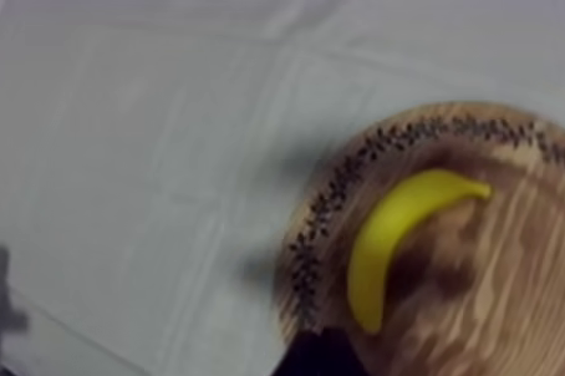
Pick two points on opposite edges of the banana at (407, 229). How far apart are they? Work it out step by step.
Physical size ≈ 12.8 cm
Opposite edges: (348, 302), (454, 173)
Size in pixels = √((454 − 348)² + (302 − 173)²) = 167 px
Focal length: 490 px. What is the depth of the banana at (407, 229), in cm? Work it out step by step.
Depth = focal length × physical size / size in pixels = 490 × 12.8 / 167 = 37.6 cm
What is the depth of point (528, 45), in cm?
38.1
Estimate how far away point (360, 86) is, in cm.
40.7
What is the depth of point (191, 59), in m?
0.443
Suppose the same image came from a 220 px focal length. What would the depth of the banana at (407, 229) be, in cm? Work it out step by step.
Depth = focal length × physical size / size in pixels = 220 × 12.8 / 167 = 16.9 cm
